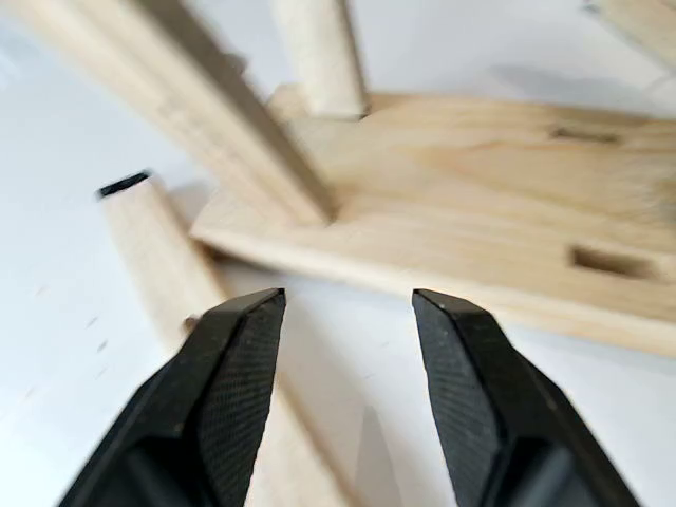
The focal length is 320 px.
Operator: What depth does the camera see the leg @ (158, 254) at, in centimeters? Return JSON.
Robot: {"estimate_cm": 16.6}
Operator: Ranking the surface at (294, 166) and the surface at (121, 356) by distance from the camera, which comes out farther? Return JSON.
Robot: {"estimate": "surface at (121, 356)"}
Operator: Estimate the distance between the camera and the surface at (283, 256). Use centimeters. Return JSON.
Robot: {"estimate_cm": 15.6}
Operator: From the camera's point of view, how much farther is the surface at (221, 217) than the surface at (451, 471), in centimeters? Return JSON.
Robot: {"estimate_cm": 9.9}
